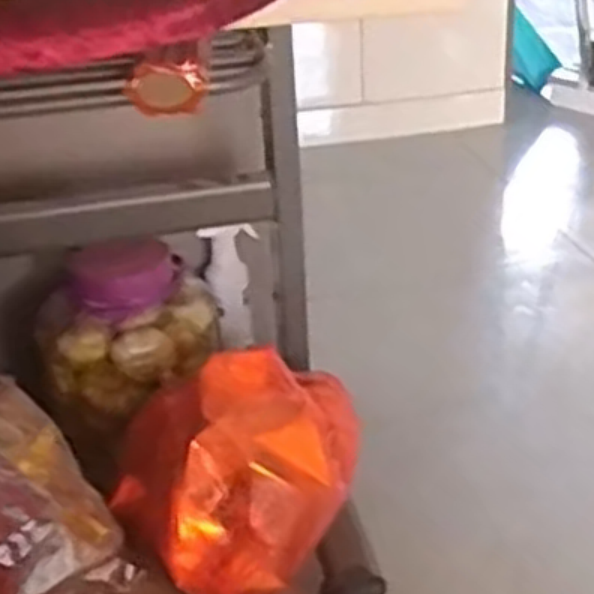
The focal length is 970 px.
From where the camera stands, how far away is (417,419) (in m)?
1.588

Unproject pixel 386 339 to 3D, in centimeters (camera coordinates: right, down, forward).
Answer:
(15.2, 7.1, 163.8)

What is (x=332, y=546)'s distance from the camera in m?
1.071

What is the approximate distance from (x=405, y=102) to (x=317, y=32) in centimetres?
28.7

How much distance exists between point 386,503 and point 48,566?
85.5cm

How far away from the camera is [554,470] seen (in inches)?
57.62

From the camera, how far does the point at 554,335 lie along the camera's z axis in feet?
5.139

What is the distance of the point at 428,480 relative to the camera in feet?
5.065

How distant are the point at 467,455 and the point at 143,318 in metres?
0.637

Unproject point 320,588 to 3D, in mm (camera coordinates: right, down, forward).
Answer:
(28, 314, 1076)

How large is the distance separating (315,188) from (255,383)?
52.21 inches

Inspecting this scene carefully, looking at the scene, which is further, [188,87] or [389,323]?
[389,323]

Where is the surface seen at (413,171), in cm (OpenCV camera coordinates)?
(28.4, -30.5, 233.1)

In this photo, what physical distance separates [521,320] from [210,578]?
0.836 meters

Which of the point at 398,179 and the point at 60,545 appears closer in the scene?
the point at 60,545

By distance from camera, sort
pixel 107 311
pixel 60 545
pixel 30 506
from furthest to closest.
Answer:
pixel 107 311, pixel 60 545, pixel 30 506

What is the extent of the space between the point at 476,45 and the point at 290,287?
4.407 ft

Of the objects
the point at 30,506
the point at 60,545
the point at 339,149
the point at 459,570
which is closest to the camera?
the point at 30,506

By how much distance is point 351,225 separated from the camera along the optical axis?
2339mm

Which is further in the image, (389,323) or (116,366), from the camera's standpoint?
(389,323)

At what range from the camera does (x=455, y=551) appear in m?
1.473

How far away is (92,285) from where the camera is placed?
3.691ft

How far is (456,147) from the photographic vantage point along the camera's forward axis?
233.7 cm
